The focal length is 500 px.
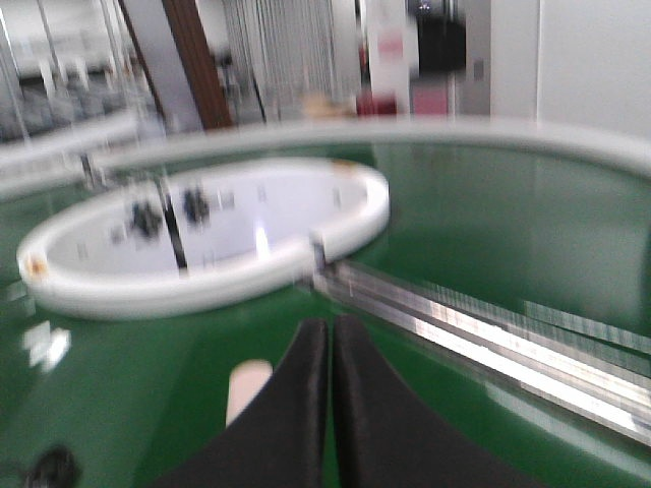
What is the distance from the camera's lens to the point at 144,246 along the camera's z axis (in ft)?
3.527

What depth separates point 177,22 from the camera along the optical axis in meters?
1.911

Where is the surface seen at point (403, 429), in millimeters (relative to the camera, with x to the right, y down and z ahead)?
(12, 31, 76)

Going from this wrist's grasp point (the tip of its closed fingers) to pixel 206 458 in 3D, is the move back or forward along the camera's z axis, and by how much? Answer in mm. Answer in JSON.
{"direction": "back", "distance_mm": 51}

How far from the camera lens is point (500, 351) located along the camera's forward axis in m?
0.510

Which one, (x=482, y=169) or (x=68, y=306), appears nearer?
(x=68, y=306)

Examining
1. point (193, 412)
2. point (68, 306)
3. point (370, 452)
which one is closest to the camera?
point (370, 452)

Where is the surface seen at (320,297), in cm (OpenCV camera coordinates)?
(-0.8, 9.0, 64.8)

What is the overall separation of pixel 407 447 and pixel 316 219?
41.75 inches

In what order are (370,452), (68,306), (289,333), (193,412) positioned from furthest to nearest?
1. (68,306)
2. (289,333)
3. (193,412)
4. (370,452)

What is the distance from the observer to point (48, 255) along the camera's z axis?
788mm

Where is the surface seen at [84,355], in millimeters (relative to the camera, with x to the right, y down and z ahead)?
(-275, 146, 576)

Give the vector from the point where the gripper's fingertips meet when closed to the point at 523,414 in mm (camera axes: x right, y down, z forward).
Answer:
(165, 127, 306)

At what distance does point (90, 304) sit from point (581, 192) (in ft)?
2.681

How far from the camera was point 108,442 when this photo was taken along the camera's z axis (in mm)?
447

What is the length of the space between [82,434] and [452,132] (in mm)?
1230

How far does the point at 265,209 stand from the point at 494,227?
55.7cm

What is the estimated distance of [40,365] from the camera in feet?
1.864

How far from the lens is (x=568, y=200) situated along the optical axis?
2.879ft

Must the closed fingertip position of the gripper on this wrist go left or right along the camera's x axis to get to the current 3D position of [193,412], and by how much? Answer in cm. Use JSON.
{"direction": "left", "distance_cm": 12.4}

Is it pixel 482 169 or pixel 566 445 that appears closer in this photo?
pixel 566 445

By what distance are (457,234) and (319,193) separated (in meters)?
0.402

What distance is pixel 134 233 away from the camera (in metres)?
1.049

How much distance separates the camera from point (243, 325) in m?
0.599

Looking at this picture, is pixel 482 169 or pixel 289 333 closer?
pixel 289 333

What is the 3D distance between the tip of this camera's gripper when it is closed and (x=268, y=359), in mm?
434
